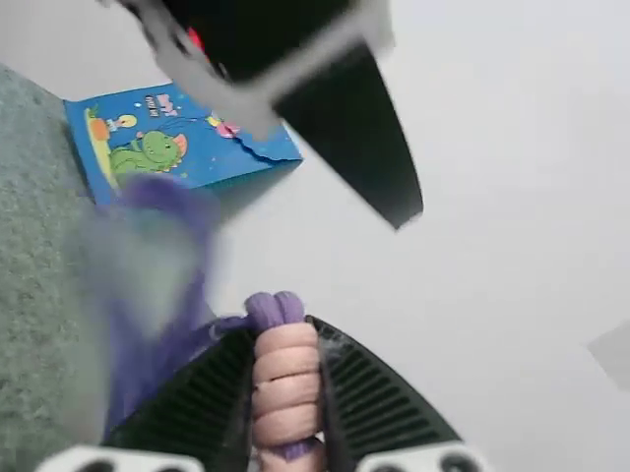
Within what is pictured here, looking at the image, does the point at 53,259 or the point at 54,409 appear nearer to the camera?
the point at 54,409

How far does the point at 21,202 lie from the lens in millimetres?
408

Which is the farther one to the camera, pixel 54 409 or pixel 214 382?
pixel 54 409

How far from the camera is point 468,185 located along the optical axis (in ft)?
1.74

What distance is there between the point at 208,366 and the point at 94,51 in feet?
2.88

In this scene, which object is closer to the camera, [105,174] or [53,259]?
[53,259]

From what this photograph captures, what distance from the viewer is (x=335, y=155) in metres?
0.11

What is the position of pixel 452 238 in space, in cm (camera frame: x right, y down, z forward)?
(14.9, 0.2, 51.9)

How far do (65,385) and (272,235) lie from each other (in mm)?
318

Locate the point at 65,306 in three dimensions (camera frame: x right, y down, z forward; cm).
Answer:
(-21.5, 5.8, 36.9)

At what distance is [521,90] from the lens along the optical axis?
1.787 feet

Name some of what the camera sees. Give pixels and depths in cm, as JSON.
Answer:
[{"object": "box", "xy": [168, 143], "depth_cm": 57.1}]

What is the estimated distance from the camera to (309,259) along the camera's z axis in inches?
22.35

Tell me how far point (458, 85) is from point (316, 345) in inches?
21.29

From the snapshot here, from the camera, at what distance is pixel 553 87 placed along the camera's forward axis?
21.01 inches

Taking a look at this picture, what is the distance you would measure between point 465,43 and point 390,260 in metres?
0.30

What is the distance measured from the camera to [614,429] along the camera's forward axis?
417 millimetres

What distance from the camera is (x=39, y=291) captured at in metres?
0.35
